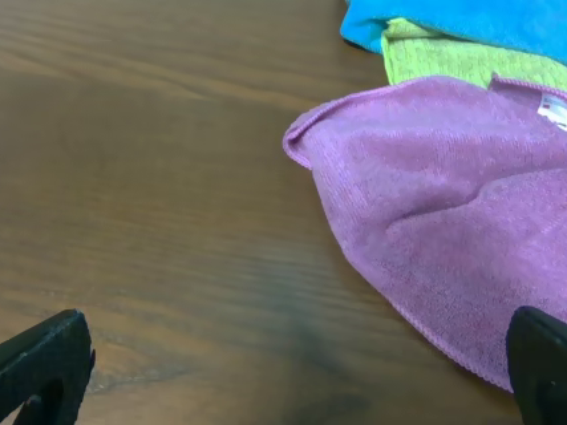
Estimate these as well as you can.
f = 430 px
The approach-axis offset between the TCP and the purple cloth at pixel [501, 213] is 13 cm.
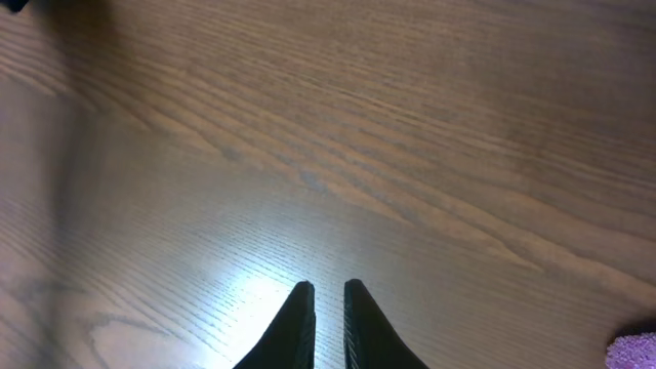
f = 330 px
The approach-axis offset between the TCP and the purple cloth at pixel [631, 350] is 9 cm.
